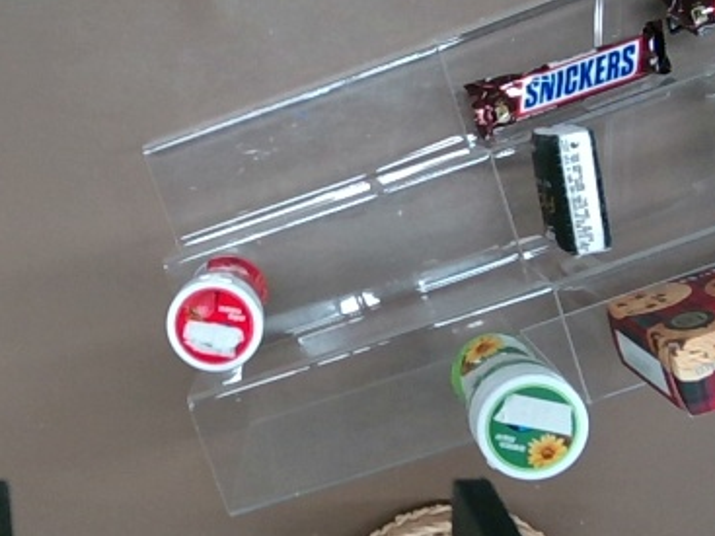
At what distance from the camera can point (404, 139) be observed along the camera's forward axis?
1.852ft

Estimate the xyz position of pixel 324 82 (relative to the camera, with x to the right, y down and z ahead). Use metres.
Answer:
(-0.024, -0.134, 0.554)

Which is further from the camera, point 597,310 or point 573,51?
point 573,51

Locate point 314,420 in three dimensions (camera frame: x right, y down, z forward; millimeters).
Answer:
(-29, 102, 528)

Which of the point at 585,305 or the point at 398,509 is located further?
the point at 398,509

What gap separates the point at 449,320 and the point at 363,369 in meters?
0.08

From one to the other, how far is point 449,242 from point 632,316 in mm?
176

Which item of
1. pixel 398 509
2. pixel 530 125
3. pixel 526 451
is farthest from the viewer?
pixel 398 509

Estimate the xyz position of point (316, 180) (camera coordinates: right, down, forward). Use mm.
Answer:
(-30, -65, 566)

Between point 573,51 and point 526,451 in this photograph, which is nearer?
point 526,451

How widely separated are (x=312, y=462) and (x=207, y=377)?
0.09 metres

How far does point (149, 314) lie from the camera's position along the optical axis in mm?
589

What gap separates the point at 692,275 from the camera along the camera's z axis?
0.46 metres

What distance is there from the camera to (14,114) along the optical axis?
1.822ft

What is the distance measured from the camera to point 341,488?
2.015 feet

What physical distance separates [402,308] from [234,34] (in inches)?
9.36

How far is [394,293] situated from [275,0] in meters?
0.23

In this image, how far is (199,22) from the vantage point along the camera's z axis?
1.792ft

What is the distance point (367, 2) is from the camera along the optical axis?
1.796 ft

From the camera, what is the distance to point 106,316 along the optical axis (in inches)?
23.14

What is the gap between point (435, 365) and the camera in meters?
0.52

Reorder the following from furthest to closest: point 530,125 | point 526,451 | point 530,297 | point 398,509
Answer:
point 398,509, point 530,125, point 530,297, point 526,451

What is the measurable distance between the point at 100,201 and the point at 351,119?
19.9 centimetres
